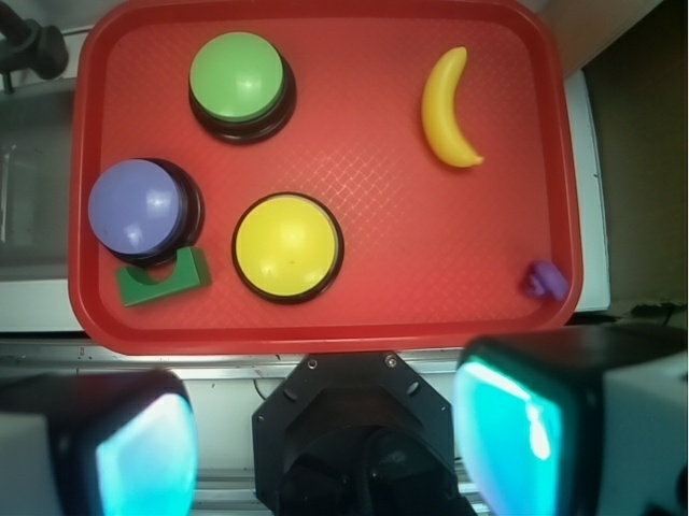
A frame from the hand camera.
Please verify whether the lens is less than 0.41 m from pixel column 258, row 348. -> Yes
distance camera pixel column 18, row 229 -> From where the picture was taken, pixel column 18, row 229 is about 0.286 m away.
Quick one: depth of pixel column 444, row 284? -> Pixel column 444, row 284 has a depth from the camera of 0.277 m.
Give me the range from the camera to the red tray at column 355, row 312. -> The depth at the red tray at column 355, row 312 is 0.274 m.
Give me the range from the camera to pixel column 360, row 142. -> The camera is separated from pixel column 360, row 142 by 0.280 m.
Range to pixel column 441, row 304? -> The camera's distance to pixel column 441, row 304 comes out to 0.277 m.
